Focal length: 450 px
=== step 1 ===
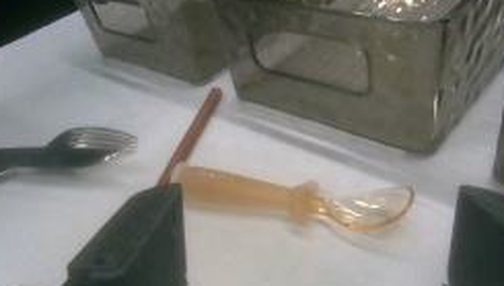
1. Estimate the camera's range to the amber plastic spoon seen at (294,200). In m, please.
0.229m
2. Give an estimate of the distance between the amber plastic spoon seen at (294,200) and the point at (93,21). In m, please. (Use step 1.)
0.280m
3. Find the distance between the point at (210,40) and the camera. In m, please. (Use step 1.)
0.347m
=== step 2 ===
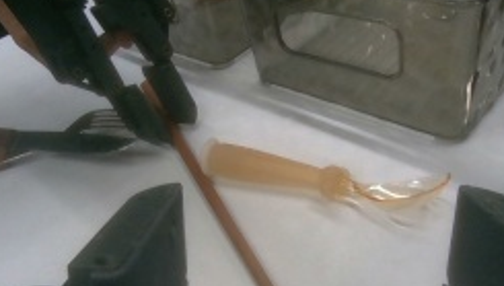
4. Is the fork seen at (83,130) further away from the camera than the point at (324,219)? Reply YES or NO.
YES
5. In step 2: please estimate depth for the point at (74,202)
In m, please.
0.264m
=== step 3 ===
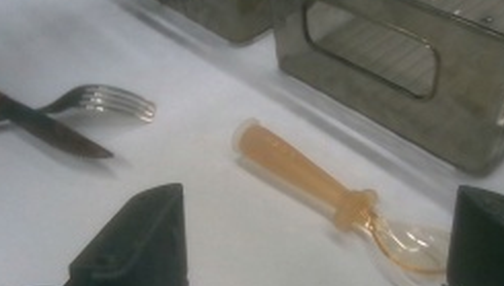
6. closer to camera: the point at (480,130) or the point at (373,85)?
the point at (480,130)
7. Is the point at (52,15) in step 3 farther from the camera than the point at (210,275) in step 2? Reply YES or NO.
YES
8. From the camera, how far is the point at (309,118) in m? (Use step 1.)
0.285m
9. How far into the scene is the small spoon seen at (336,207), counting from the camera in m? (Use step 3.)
0.204m
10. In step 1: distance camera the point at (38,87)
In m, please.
0.416m
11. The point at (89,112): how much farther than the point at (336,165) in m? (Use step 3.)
0.061m
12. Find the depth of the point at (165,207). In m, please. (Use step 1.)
0.086m
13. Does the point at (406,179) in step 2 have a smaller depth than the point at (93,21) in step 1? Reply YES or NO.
YES
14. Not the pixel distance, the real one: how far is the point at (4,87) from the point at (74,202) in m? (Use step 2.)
0.200m
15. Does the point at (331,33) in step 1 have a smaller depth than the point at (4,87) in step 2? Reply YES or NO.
YES
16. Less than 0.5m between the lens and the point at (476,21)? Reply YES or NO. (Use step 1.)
YES
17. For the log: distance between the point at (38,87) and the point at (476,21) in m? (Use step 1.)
0.360m
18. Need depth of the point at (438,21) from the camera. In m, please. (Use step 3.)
0.182m
